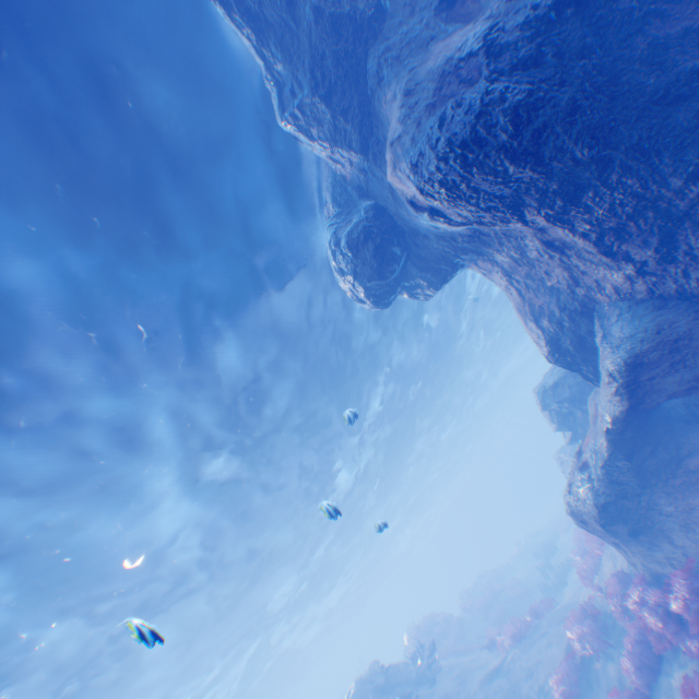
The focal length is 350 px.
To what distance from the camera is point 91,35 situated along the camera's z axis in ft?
20.6

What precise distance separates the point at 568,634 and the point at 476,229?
1320cm

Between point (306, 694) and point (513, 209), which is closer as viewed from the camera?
point (513, 209)

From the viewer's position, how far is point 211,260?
9.91 m

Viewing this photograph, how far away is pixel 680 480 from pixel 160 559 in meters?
18.0

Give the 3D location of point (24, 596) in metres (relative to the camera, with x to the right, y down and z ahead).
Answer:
(-10.20, 7.77, 10.98)

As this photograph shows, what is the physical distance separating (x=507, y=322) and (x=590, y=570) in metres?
24.3

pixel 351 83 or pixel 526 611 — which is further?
pixel 526 611

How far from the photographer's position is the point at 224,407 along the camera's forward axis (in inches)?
515

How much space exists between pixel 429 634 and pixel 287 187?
28.0m

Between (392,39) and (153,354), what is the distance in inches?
376

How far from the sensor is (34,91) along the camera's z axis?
6121 millimetres

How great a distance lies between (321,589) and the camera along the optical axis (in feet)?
113

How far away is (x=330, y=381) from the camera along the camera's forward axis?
17.3m

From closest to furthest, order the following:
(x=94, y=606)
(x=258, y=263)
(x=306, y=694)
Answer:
(x=258, y=263) < (x=94, y=606) < (x=306, y=694)

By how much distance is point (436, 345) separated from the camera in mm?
24641

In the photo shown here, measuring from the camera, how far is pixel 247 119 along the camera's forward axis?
8773 millimetres

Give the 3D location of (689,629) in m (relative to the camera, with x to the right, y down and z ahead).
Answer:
(6.99, 5.75, 7.18)

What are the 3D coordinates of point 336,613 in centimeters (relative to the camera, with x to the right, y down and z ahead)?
(-161, 3377, 4475)

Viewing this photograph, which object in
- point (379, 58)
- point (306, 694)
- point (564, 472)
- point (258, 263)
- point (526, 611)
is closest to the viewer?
point (379, 58)

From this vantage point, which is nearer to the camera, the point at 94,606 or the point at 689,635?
the point at 689,635

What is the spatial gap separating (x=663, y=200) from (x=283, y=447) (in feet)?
52.5

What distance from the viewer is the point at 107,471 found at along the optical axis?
1088 cm
